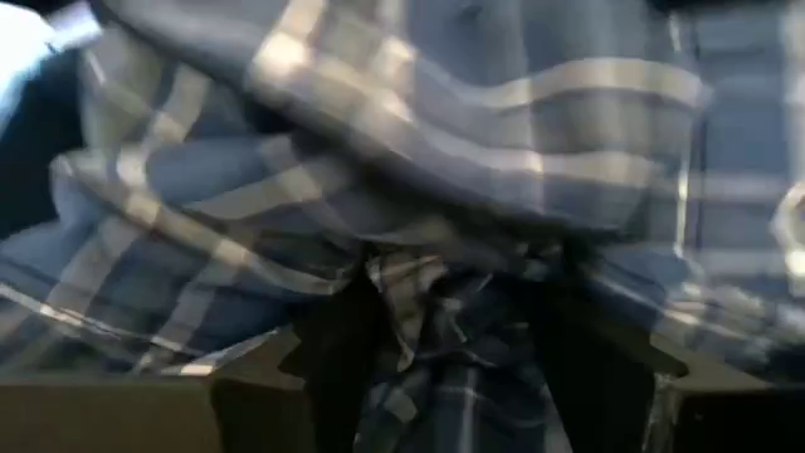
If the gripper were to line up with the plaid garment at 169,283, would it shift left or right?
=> left
